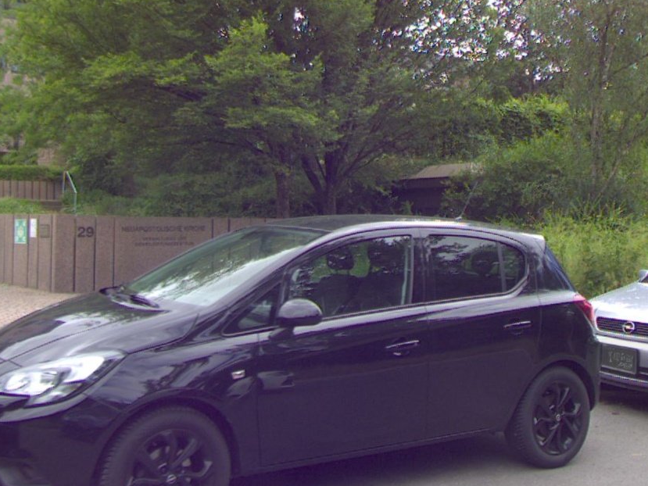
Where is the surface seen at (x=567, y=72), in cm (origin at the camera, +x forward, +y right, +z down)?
(1966, 618, -419)

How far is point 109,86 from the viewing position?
14.4 meters

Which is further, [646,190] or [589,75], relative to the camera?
[646,190]

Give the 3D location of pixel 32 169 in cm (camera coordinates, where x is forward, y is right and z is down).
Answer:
(3174, -1221, -295)

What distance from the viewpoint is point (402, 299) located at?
4263mm

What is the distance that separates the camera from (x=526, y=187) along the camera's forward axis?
715 inches

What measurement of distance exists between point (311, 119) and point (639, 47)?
814cm

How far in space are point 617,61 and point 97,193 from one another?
49.5 ft

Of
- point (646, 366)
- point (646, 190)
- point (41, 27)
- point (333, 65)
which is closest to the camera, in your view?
point (646, 366)

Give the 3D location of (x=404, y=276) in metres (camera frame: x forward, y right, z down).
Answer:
(4.29, 0.44, 0.17)

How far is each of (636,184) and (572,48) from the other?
6582 millimetres

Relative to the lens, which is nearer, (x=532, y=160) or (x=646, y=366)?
(x=646, y=366)

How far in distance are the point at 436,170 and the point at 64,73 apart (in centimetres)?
1154

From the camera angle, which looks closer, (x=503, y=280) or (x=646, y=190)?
(x=503, y=280)

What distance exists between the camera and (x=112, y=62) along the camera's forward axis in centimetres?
1180

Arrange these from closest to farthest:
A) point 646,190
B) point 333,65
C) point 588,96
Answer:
point 333,65, point 588,96, point 646,190

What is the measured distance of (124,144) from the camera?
1533 cm

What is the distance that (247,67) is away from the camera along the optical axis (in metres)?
11.9

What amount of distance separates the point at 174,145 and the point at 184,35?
253 centimetres

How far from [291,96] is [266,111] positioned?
1050mm

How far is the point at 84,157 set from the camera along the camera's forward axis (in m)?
25.3

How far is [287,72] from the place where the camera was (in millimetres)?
12506

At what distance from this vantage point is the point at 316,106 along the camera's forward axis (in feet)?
48.4
